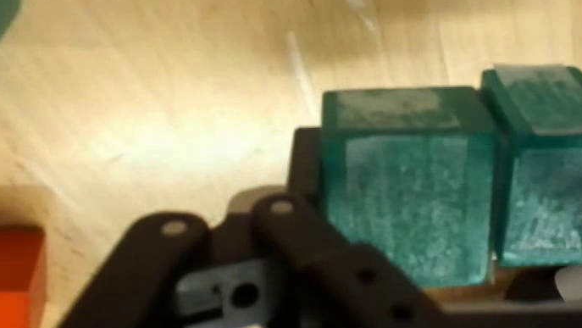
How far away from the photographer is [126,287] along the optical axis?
0.100 metres

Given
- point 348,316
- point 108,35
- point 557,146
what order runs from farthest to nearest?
point 108,35 > point 557,146 > point 348,316

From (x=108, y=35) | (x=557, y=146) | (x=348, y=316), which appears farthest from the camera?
(x=108, y=35)

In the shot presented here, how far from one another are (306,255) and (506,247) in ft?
0.195

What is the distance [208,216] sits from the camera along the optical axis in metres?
0.216

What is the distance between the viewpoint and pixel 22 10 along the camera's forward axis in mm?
177

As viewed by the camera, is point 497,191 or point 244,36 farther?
point 244,36

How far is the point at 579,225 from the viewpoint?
0.133m

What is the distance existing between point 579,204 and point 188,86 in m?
0.119

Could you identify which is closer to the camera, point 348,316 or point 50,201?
point 348,316

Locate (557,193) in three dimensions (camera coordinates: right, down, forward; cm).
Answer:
(5.8, 0.6, 13.0)

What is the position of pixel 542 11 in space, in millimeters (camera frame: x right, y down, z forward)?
(87, -53, 206)

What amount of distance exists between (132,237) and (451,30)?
0.432ft

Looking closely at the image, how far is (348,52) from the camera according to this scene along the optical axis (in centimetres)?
19.8

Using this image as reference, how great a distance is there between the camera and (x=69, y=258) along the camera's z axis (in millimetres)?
221

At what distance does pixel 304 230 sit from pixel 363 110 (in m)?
0.040

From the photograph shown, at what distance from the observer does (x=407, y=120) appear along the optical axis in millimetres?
135

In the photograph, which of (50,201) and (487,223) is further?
(50,201)

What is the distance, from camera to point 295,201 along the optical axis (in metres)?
0.124

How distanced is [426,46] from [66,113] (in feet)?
0.376

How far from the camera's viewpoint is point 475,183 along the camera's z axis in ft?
0.438

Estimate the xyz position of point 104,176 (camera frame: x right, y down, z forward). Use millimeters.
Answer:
(-59, 4, 206)

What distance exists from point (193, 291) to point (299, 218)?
23 mm
